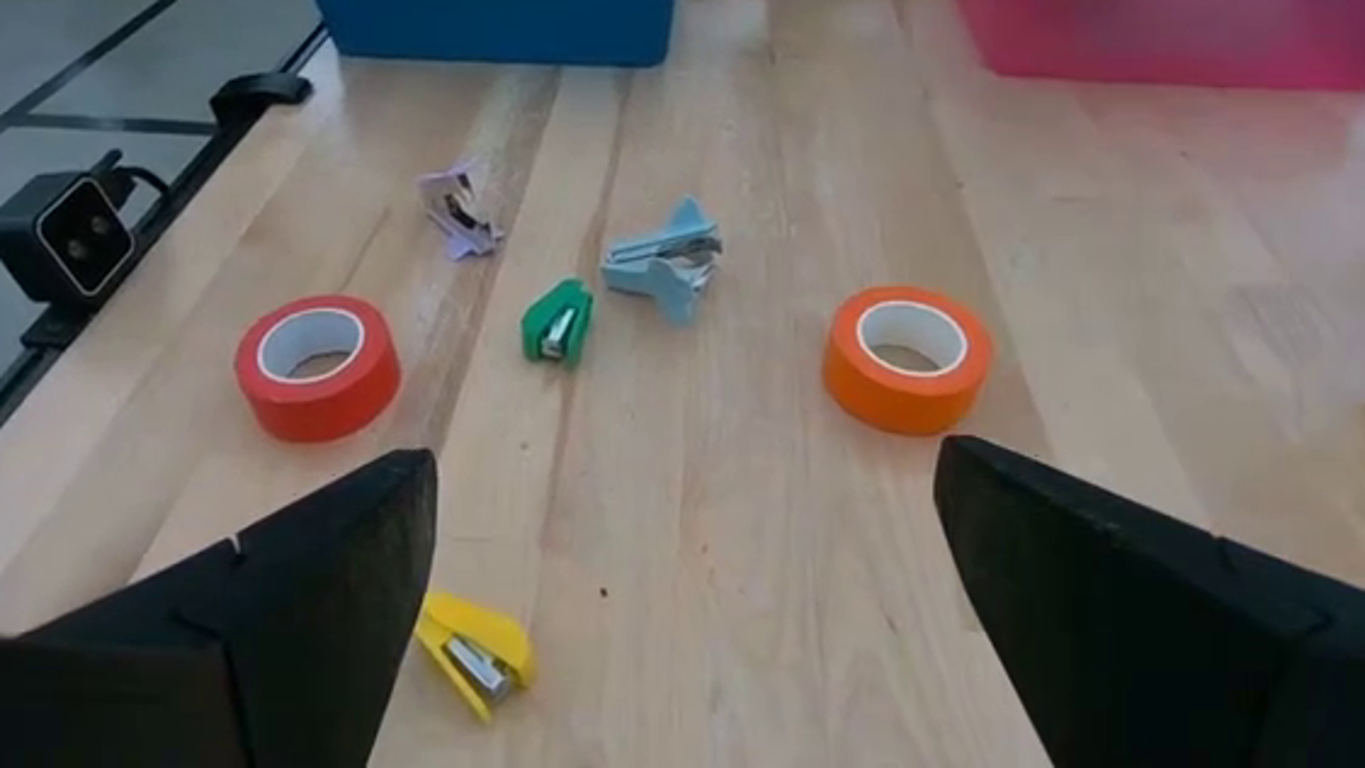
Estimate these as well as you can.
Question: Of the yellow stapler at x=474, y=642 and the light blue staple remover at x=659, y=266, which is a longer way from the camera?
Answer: the light blue staple remover

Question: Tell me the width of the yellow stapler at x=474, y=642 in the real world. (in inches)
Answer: ~1.0 in

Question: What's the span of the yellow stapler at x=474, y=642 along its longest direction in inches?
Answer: ~1.4 in

